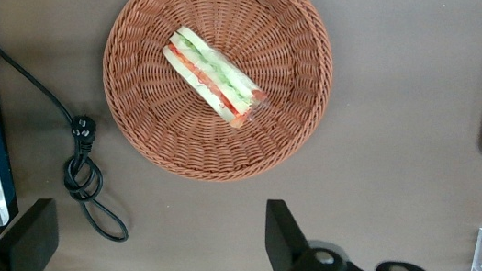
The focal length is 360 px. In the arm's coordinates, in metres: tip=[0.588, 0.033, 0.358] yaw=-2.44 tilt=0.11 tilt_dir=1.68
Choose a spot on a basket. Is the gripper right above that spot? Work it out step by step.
Basket: pixel (133, 105)
Going straight down, the gripper lands at: (192, 76)
Offset right in the image ≈ -0.086 m
Offset up in the image ≈ -0.053 m
Image right, in the arm's axes = (cos(yaw), sin(yaw)) = (cos(-2.44), sin(-2.44)) = (-0.764, -0.645)
Image up, in the arm's axes = (-sin(yaw), cos(yaw)) = (0.645, -0.764)
Move = offset right × image right + offset up × image up = -0.086 × (-0.764, -0.645) + (-0.053) × (0.645, -0.764) = (0.032, 0.096) m
New position = tip + move = (0.588, 0.033) + (0.032, 0.096) = (0.620, 0.129) m
Length of the move = √(0.032² + 0.096²) = 0.101 m
Lined up (within 0.02 m)? 0.101 ≥ 0.02, so no
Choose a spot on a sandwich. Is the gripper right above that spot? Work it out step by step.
Sandwich: pixel (215, 76)
Going straight down, the gripper lands at: (192, 76)
Offset right in the image ≈ 0.026 m
Offset up in the image ≈ 0.003 m
Image right, in the arm's axes = (cos(yaw), sin(yaw)) = (cos(-2.44), sin(-2.44)) = (-0.764, -0.645)
Image up, in the arm's axes = (-sin(yaw), cos(yaw)) = (0.645, -0.764)
Move = offset right × image right + offset up × image up = 0.026 × (-0.764, -0.645) + 0.003 × (0.645, -0.764) = (-0.018, -0.019) m
New position = tip + move = (0.588, 0.033) + (-0.018, -0.019) = (0.570, 0.014) m
Length of the move = √((-0.018)² + (-0.019)²) = 0.026 m
Lined up (within 0.02 m)? 0.026 ≥ 0.02, so no
